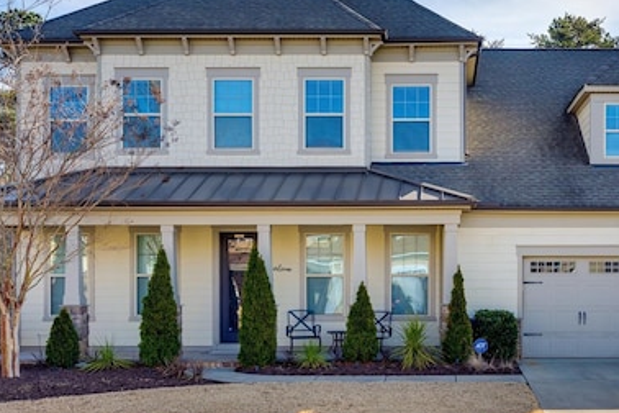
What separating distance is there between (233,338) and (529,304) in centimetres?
603

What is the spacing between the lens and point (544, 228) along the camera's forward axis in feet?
42.9

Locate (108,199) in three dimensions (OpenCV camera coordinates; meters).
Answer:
(-3.61, -0.16, 12.80)

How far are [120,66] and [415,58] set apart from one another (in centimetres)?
605

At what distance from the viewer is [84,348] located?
43.6ft

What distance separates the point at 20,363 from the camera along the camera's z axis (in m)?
13.1

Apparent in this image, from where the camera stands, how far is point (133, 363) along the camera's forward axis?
12.7 m

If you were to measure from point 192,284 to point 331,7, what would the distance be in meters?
6.35

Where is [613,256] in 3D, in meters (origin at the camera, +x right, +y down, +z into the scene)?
(6.06, 1.01, 13.00)

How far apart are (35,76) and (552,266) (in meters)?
10.2

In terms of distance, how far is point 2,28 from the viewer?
10657mm

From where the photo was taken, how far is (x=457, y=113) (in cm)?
1394

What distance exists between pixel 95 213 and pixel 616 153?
1057 cm

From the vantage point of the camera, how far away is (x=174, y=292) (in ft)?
42.4

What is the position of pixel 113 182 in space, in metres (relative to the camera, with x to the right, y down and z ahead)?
(-3.52, -0.46, 12.76)

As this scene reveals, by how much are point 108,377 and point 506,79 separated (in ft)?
36.2

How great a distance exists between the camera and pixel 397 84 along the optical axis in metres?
14.1

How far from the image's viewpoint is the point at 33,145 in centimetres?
1174
